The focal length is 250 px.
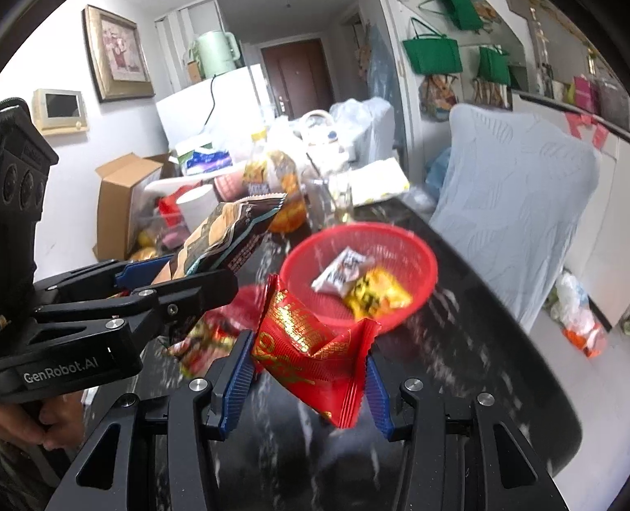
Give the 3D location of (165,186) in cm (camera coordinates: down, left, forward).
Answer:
(-17.6, 36.4, 52.7)

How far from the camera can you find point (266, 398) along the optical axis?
224mm

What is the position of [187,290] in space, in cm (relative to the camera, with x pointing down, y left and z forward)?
(1.5, 5.5, 9.8)

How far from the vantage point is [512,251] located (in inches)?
16.42

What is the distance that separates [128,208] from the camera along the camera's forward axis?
46.0 centimetres

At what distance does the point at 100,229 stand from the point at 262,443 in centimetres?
59.9

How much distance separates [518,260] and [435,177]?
1.313 metres

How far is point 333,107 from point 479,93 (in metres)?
1.787

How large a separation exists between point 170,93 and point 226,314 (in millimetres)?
1636

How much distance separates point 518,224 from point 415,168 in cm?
171.9

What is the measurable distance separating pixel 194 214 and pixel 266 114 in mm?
796

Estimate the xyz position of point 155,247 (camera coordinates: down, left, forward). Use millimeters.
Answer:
(-26, 400, 547)

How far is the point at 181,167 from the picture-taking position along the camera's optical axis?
2.264ft

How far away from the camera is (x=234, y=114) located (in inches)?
37.16

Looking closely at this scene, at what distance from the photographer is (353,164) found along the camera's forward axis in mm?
737

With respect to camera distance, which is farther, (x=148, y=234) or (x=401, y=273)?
(x=148, y=234)

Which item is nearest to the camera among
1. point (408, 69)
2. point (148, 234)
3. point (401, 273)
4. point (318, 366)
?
point (318, 366)

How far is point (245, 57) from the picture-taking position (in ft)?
8.470

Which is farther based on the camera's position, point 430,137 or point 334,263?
point 430,137

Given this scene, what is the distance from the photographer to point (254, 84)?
0.898m

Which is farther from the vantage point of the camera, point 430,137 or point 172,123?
point 430,137

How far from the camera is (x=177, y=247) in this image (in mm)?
540

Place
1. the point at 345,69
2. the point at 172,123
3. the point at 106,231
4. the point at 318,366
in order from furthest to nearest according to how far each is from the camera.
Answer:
the point at 345,69 > the point at 172,123 > the point at 106,231 > the point at 318,366
